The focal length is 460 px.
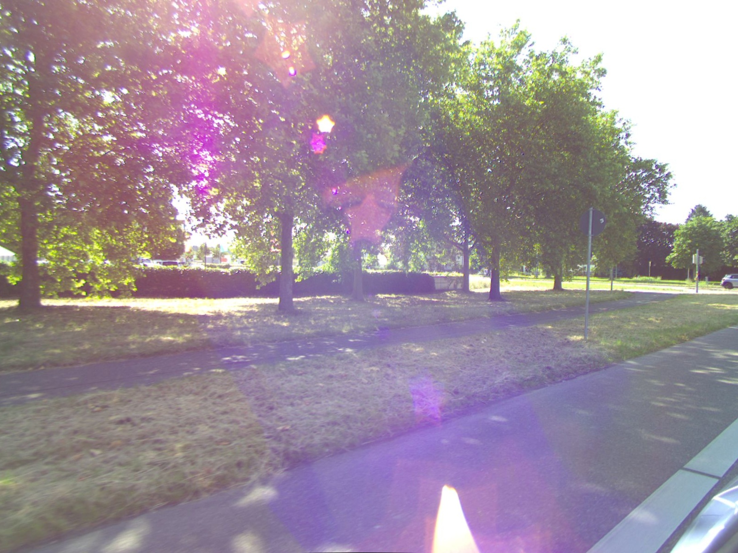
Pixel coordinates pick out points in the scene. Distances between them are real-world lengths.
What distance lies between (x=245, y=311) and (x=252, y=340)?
8863mm

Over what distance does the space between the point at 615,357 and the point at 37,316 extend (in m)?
15.7

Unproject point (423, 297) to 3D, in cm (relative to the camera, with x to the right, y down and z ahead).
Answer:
(336, 127, 2872)

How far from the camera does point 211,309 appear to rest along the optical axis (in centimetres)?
1874

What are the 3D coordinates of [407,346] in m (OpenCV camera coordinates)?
(0.76, 1.34, 9.16)

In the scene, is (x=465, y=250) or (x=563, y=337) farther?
(x=465, y=250)

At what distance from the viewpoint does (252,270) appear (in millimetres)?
25117

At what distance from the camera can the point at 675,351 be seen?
9160 millimetres

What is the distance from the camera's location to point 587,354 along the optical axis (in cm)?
824

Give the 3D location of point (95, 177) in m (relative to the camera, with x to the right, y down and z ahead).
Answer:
(-6.45, -2.26, 10.66)

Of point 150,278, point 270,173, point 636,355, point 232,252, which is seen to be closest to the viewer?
point 636,355

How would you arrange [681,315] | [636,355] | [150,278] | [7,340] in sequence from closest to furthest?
1. [636,355]
2. [7,340]
3. [681,315]
4. [150,278]

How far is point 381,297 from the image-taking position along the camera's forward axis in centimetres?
2959

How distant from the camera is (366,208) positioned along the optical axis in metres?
14.7

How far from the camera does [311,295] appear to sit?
30.5 m

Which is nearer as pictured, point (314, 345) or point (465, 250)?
point (314, 345)

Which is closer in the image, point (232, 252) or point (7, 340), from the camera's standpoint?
point (7, 340)

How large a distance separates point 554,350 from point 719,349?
3.62 meters

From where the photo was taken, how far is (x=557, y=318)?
15.9m

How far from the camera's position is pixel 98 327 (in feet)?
39.5

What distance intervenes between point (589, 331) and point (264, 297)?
66.9 feet

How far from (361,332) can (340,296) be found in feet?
57.0

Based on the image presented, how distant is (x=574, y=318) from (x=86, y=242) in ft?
64.7
